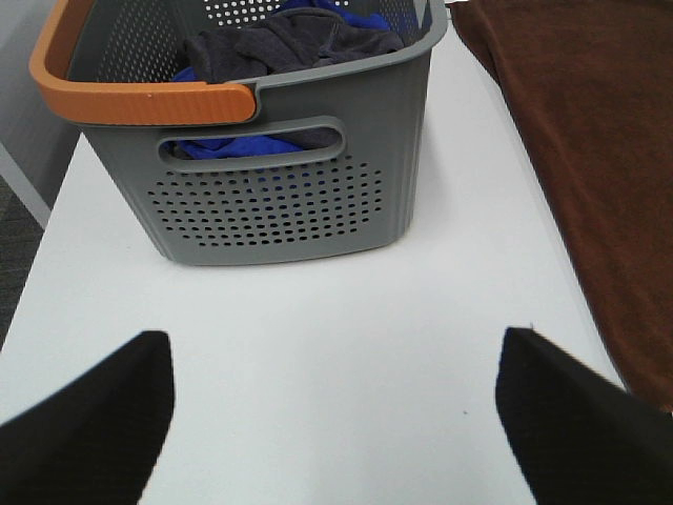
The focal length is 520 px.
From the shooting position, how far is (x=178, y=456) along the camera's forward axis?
357 mm

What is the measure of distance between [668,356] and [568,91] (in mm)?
317

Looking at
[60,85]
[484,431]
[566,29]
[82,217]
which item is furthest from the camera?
[566,29]

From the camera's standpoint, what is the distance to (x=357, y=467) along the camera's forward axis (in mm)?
343

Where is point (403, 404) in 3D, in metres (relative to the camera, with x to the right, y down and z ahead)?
(0.048, 0.123, 0.368)

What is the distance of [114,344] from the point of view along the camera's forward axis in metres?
0.416

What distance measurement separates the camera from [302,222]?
16.09 inches

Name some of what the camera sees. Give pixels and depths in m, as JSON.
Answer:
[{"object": "orange handle", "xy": [148, 101], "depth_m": 0.300}]

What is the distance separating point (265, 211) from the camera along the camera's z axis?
1.287ft

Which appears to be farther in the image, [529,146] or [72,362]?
[529,146]

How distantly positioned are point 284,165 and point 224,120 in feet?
0.182

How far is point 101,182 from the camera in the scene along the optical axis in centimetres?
54.1

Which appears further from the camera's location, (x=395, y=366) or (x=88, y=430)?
(x=395, y=366)

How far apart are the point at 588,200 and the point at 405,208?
0.176 meters

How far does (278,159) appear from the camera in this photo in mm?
347

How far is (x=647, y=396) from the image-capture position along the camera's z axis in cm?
35.5

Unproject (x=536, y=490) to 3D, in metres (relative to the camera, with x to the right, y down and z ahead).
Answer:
(0.040, 0.052, 0.103)

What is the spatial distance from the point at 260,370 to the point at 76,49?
0.887ft
